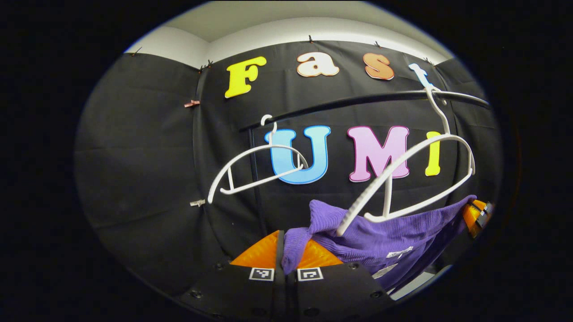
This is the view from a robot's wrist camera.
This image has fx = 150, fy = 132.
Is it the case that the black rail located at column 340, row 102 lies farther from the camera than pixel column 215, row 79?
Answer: no
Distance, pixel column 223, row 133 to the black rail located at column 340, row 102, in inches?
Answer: 28.9 in
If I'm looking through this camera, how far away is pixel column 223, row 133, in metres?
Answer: 0.776 m
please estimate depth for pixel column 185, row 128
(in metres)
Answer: 0.721 m
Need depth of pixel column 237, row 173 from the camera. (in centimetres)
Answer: 80.2 cm
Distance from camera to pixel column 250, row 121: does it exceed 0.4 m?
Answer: yes
